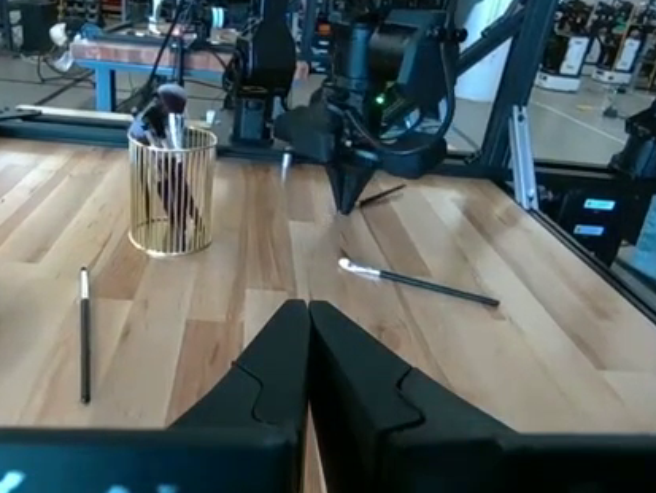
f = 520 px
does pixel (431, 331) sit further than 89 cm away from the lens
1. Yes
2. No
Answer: 2.
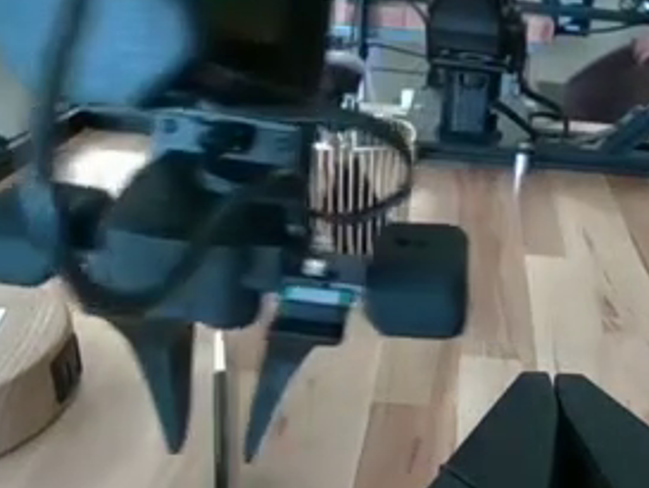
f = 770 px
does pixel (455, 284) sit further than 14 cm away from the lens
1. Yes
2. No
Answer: 1.
